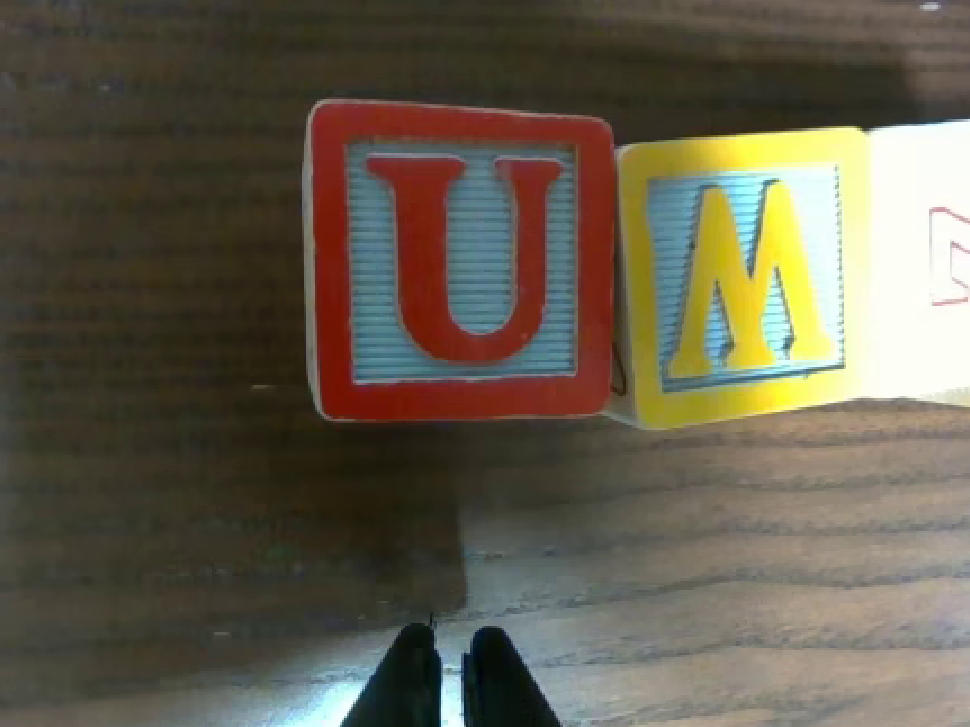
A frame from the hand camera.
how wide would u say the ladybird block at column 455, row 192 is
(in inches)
1.2 inches
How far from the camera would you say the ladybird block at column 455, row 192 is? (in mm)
72 millimeters
